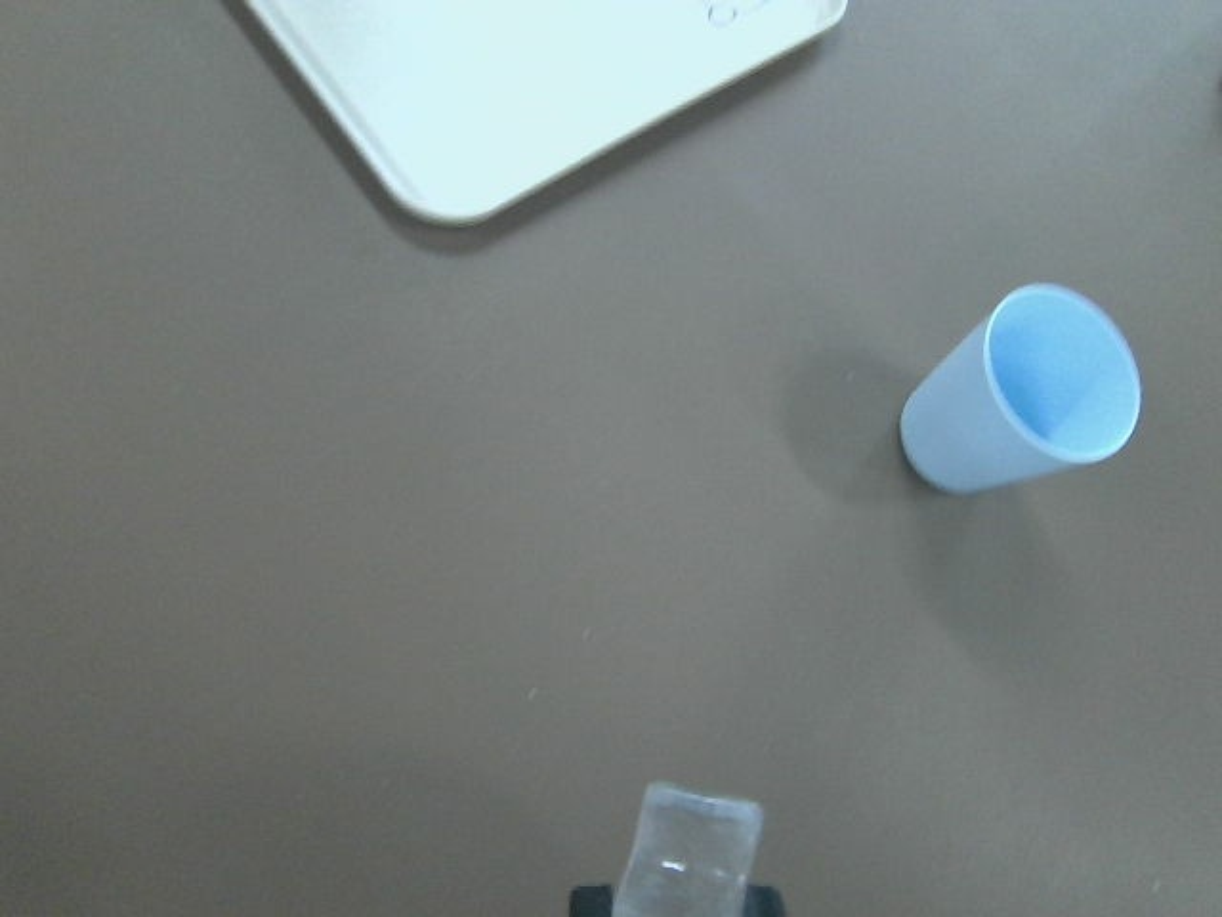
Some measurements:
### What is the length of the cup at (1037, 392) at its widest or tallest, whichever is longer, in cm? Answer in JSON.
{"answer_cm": 10.2}

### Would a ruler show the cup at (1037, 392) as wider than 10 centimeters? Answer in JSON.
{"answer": false}

